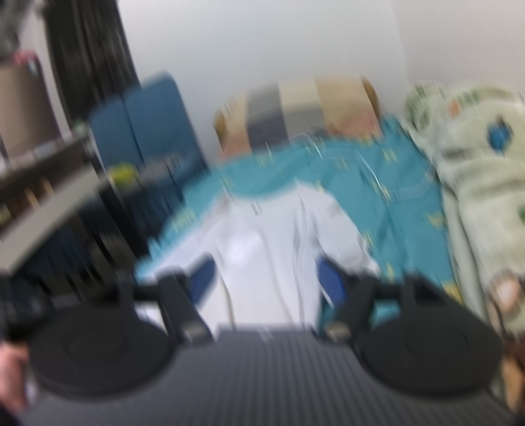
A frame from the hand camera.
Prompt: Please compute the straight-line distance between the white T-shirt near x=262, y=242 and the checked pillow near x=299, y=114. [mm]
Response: Taking depth into account, the white T-shirt near x=262, y=242 and the checked pillow near x=299, y=114 are 732 mm apart.

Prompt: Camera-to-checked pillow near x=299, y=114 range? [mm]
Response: The z-distance from the camera to the checked pillow near x=299, y=114 is 1004 mm.

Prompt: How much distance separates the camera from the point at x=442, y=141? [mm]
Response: The camera's distance to the point at x=442, y=141 comes out to 394 mm.

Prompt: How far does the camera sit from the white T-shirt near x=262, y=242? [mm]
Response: The camera sees the white T-shirt near x=262, y=242 at a depth of 450 mm.

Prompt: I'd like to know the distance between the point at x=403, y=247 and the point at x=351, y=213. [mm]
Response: The real-world distance between the point at x=403, y=247 and the point at x=351, y=213 is approximately 144 mm.

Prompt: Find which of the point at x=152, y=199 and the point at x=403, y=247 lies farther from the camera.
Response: Ranking the point at x=152, y=199 and the point at x=403, y=247 by depth, the farther comes out as the point at x=152, y=199.

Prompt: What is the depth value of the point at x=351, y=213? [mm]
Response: The point at x=351, y=213 has a depth from the camera of 498 mm.

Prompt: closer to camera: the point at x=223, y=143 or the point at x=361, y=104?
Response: Of the point at x=223, y=143 and the point at x=361, y=104, the one in front from the camera's view is the point at x=361, y=104.

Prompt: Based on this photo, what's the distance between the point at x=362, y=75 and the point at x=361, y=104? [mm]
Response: The direct distance between the point at x=362, y=75 and the point at x=361, y=104 works out to 309 mm.

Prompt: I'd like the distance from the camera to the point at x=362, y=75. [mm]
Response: Along the camera's viewing axis, the point at x=362, y=75 is 1116 mm out.

